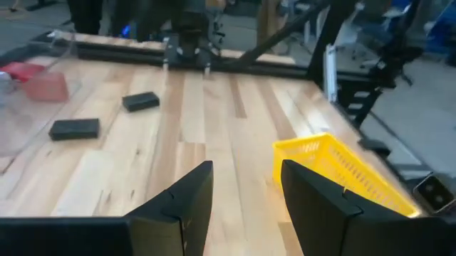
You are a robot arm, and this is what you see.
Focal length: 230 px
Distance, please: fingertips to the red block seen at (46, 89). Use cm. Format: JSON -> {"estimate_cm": 41.8}
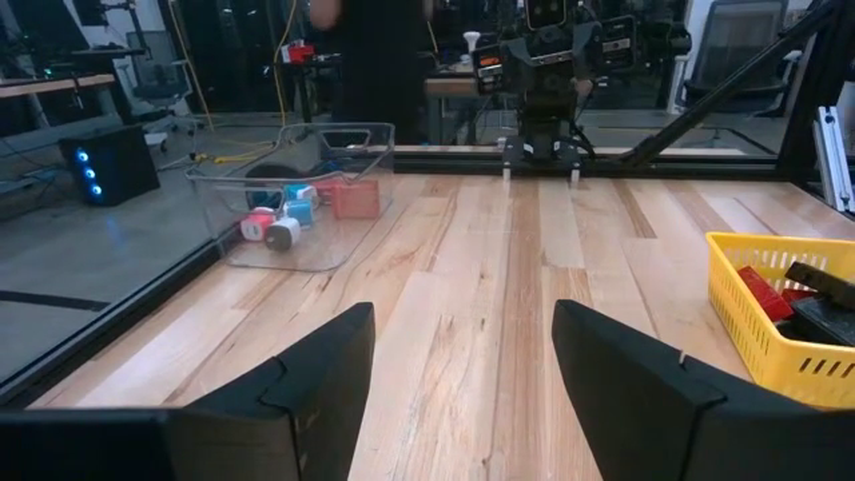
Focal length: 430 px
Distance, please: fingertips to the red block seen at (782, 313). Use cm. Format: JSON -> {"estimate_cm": 31.6}
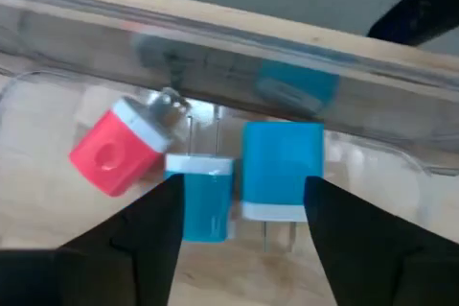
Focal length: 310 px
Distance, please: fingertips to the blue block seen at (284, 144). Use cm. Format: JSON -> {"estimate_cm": 2.5}
